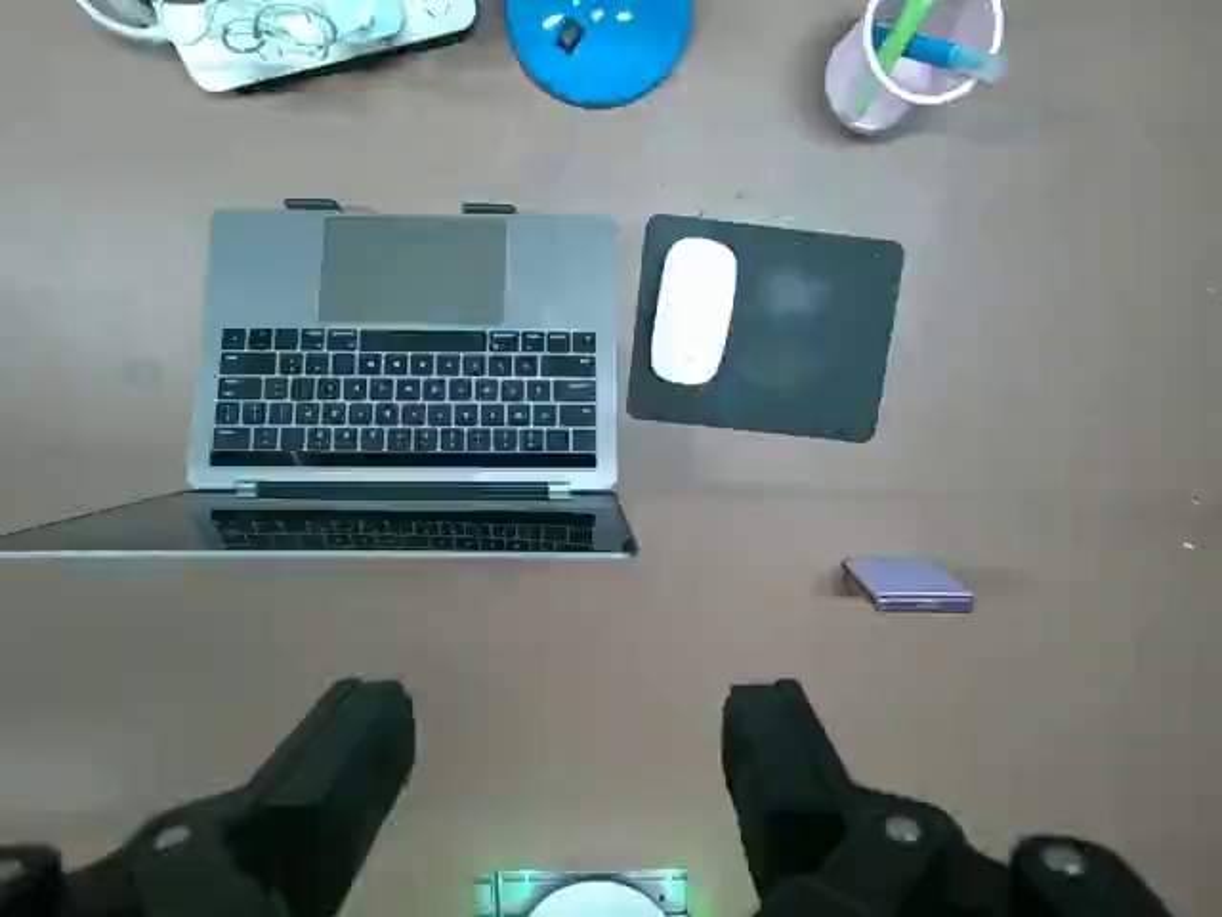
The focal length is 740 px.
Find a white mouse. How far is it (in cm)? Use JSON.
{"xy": [692, 318], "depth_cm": 57.3}
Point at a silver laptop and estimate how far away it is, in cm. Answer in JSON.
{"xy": [413, 373], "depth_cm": 53.7}
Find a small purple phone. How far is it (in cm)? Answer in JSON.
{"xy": [911, 583], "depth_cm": 57.1}
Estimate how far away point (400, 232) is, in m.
0.551
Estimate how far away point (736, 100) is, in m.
0.567
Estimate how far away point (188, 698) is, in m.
0.654
